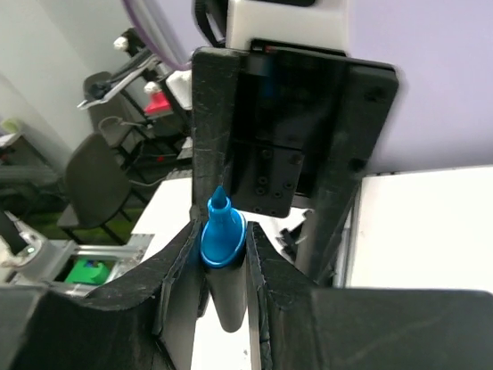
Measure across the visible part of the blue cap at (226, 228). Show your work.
Actual size ≈ 1.4 cm
Edge pixels: (206, 225), (245, 232)
Size in the image = √((245 − 206)² + (232 − 225)²) = 40 px
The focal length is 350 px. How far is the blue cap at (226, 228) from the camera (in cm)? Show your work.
Depth = focal length × actual size / size in the image = 350 × 1.4 / 40 = 12.2 cm
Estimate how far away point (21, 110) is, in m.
2.547
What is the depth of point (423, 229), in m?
0.629
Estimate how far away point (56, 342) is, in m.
0.031
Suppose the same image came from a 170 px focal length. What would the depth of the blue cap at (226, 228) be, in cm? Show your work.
Depth = focal length × actual size / size in the image = 170 × 1.4 / 40 = 5.9 cm
